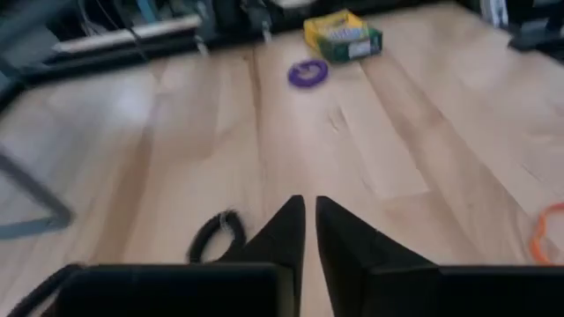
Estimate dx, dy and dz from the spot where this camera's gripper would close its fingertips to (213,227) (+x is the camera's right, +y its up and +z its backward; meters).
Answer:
(-0.066, -0.034, -0.116)

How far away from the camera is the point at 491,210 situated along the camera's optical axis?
0.20 metres

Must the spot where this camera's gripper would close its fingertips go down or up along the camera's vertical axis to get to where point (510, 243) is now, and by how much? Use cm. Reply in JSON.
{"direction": "down", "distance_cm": 3.4}

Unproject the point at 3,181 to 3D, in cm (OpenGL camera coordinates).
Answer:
(-31.0, -2.3, -31.2)

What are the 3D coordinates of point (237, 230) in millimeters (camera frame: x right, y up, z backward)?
(-36, -53, -220)

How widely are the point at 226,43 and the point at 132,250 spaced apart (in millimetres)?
350

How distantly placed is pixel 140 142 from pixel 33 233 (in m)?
0.13

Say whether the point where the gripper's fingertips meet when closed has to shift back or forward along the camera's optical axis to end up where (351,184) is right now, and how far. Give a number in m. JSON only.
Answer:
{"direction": "forward", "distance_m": 0.127}

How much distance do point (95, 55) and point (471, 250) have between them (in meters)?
0.59

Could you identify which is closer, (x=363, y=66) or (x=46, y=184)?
(x=46, y=184)

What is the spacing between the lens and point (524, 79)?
11.67 inches

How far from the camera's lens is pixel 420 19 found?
1.415 ft

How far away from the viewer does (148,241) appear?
0.23 m

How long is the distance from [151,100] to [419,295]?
1.351 feet

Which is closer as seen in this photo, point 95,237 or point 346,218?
point 346,218

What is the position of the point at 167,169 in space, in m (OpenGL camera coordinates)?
(-0.116, -0.008, -0.284)

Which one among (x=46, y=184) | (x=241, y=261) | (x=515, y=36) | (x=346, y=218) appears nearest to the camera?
(x=241, y=261)

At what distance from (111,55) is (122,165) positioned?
280mm

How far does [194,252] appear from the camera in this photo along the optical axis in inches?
8.36

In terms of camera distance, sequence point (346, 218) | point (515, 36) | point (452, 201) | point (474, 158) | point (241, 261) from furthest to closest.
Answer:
point (515, 36) → point (474, 158) → point (452, 201) → point (346, 218) → point (241, 261)

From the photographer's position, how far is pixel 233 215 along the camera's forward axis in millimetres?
231

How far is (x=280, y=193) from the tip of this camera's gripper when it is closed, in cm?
13.3

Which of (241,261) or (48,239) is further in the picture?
(48,239)

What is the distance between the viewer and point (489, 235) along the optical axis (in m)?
0.19

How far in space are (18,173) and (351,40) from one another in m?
0.36

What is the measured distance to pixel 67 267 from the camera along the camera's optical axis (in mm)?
214

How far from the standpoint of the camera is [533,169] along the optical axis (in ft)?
0.72
